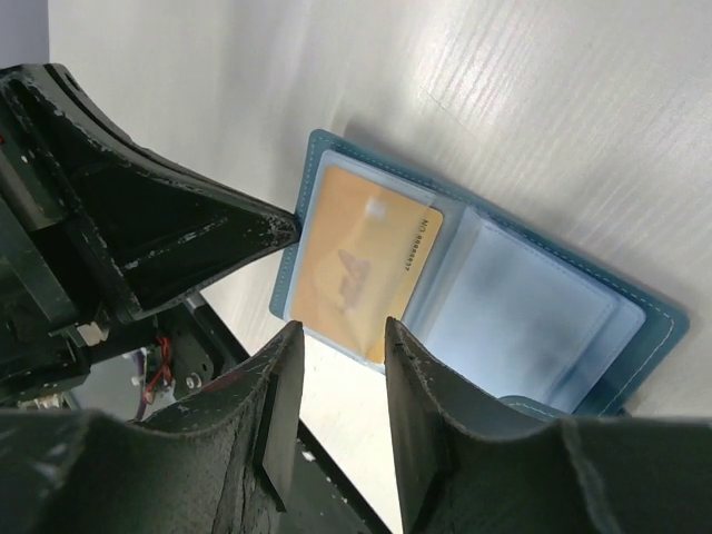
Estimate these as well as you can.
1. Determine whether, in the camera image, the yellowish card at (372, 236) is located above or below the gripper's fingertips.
Above
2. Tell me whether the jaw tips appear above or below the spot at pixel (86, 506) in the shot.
Above
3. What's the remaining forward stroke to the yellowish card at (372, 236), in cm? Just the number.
5
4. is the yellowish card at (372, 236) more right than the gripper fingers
Yep
